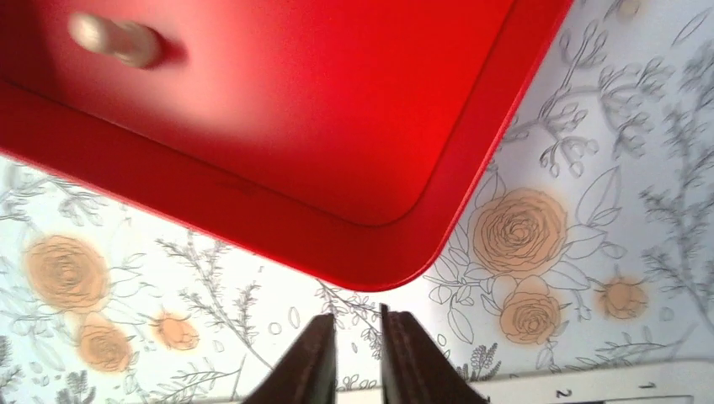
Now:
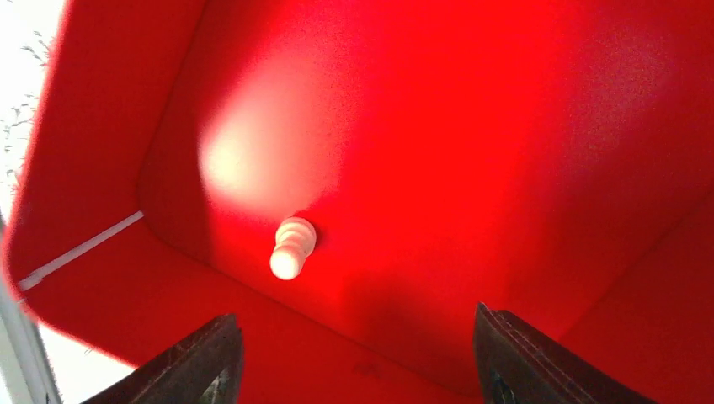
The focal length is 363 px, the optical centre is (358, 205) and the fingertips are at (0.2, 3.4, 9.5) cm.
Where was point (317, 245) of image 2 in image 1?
[161, 57]
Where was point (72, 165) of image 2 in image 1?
out of view
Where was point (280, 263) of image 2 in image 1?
[82, 29]
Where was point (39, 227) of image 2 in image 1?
out of view
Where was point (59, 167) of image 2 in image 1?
out of view
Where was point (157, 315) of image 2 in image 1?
out of view
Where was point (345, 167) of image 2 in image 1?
out of view
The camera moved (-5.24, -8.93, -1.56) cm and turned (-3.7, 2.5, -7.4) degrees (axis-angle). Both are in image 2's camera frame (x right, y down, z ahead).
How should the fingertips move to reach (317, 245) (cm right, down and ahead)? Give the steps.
Match in image 1: (161, 57)
Lens distortion: small
Without the rotation = (161, 57) rotated by (3.7, -2.5, 7.4) degrees = (157, -2)
Parallax in y = -2 - 245 = -247 px
Pixels from centre = -2 - 205 = -207 px
Depth = (focal length * move down - pixels from centre * move ahead) / parallax = (363 * (-8.93) - (-207) * (-1.56)) / (-247) = (-3241.59 - 322.92) / (-247) = -3564.51 / (-247) = 14.4 cm
Right of the camera = (x - centre x) * depth / focal length = (317 - 358) * 14.4 / 363 = -1.6 cm
Down from the camera = (y - centre y) * depth / focal length = (245 - 205) * 14.4 / 363 = 1.6 cm
From the fingertips = (right, down, depth) - fingertips = (-1.6, 1.6, 14.4) - (0.2, 3.4, 9.5) = (-1.8, -1.8, 4.9) cm
Between the fingers? no
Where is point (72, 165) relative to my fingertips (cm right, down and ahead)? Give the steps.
Match in image 1: out of view, so can't triangulate
Depth by eye ~ 9.8 cm
Right of the camera = (x - centre x) * depth / focal length = (72 - 358) * 9.8 / 363 = -7.7 cm
Down from the camera = (y - centre y) * depth / focal length = (165 - 205) * 9.8 / 363 = -1.1 cm
From the fingertips = (right, down, depth) - fingertips = (-7.7, -1.1, 9.8) - (0.2, 3.4, 9.5) = (-7.9, -4.5, 0.3) cm
Between the fingers? no
